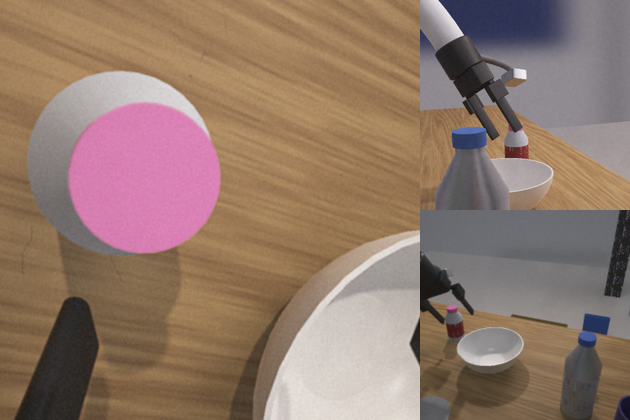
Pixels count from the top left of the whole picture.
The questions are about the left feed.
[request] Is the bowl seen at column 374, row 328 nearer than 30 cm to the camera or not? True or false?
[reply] true
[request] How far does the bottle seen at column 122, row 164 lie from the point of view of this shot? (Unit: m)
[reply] 0.079
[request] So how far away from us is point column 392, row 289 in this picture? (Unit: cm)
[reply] 24.1
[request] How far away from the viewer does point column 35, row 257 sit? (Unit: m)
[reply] 0.180
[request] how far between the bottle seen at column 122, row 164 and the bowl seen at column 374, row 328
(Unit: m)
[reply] 0.217
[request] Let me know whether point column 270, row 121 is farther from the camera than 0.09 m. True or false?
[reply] true
